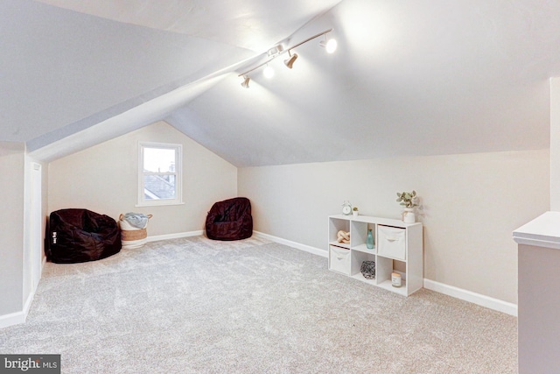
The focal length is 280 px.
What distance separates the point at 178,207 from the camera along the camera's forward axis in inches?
224

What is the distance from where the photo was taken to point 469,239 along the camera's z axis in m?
2.76

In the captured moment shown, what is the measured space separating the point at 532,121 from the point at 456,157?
74 cm

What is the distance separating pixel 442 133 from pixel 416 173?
2.12 ft

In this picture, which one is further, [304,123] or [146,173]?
[146,173]

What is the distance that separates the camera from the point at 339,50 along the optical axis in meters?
2.23

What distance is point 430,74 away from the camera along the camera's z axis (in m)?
2.06

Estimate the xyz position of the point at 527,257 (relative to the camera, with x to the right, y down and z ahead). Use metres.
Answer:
(0.88, 0.25, 1.01)

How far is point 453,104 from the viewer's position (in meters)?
2.24

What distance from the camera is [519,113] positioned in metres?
2.09

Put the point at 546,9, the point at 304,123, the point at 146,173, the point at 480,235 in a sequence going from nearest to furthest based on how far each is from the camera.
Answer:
the point at 546,9
the point at 480,235
the point at 304,123
the point at 146,173

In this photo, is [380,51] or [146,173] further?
[146,173]

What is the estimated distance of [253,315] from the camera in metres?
2.46

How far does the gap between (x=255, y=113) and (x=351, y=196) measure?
67.9 inches

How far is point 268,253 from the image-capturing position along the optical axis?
4.45 metres

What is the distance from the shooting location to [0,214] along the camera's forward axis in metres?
2.26

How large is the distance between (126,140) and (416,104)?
15.6ft

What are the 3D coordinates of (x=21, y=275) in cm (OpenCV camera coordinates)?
(-214, 73, 235)

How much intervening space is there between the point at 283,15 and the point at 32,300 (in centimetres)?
335

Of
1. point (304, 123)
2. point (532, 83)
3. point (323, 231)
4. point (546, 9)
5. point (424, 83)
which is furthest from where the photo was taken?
point (323, 231)

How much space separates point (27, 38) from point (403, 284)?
3.53 meters

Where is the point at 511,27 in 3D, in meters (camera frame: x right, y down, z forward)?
(1.28, -0.88, 1.57)
